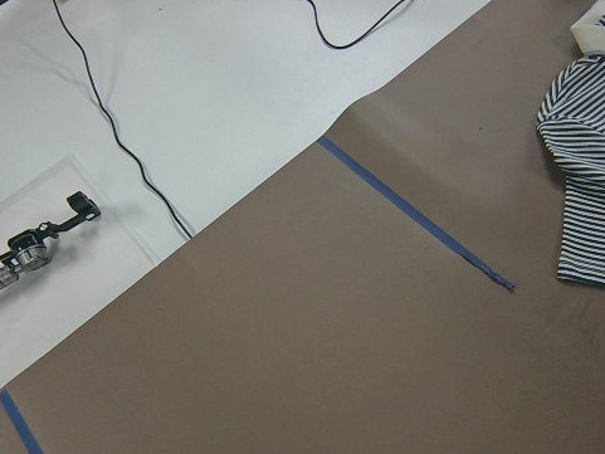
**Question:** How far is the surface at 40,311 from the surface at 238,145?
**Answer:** approx. 322 millimeters

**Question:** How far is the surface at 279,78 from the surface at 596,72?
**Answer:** approx. 403 millimeters

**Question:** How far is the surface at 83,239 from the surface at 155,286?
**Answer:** approx. 218 millimeters

